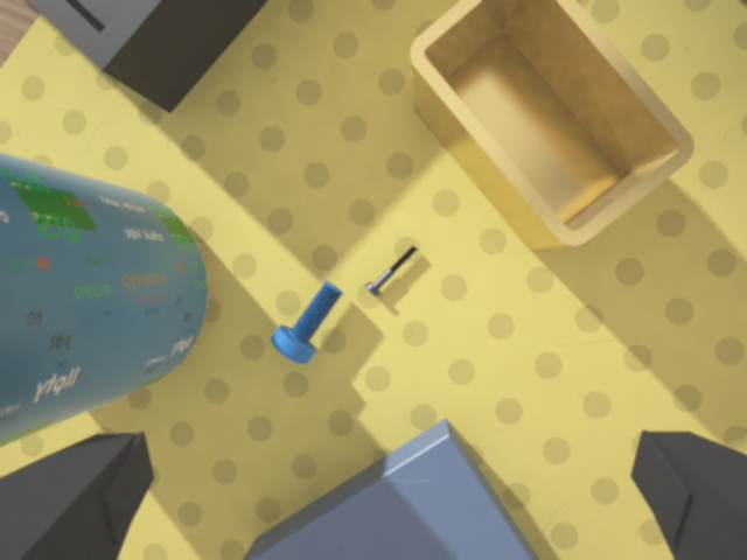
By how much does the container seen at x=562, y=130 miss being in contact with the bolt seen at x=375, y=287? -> Around 1.1 inches.
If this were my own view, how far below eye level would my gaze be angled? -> Around 85°.
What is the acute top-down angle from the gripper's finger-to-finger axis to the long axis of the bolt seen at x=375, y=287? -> Around 45°.
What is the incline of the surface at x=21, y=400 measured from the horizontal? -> Around 90°.
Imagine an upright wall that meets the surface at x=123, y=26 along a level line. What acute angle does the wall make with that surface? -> Around 90°.
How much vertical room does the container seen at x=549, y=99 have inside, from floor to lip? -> Around 1.5 inches.
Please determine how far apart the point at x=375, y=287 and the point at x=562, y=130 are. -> Around 3.2 inches.
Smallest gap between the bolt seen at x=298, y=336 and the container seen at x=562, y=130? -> Around 2.3 inches.
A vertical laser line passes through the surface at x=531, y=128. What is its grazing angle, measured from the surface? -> Around 90°.
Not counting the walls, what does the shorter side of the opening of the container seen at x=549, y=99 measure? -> Around 1.4 inches.
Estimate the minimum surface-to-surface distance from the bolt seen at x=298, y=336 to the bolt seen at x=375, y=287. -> Around 0.3 inches.
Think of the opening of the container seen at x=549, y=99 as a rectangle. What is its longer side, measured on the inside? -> Around 2.5 inches.
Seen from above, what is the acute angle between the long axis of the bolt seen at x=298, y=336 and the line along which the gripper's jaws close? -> Around 54°.
